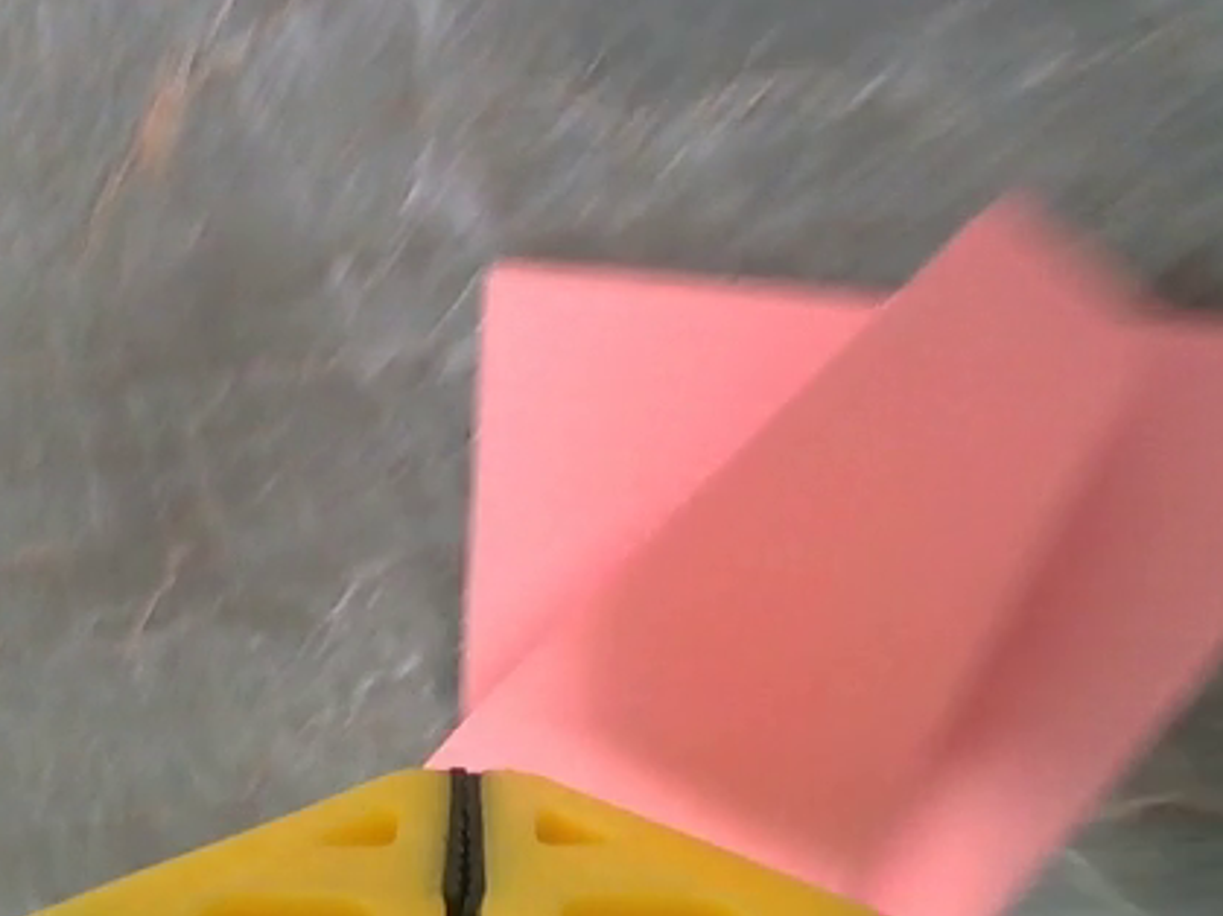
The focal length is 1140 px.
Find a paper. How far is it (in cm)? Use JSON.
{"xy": [1169, 462], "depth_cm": 9.3}
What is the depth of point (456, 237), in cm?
14.4
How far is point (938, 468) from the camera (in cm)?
10.7
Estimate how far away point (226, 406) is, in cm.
17.9
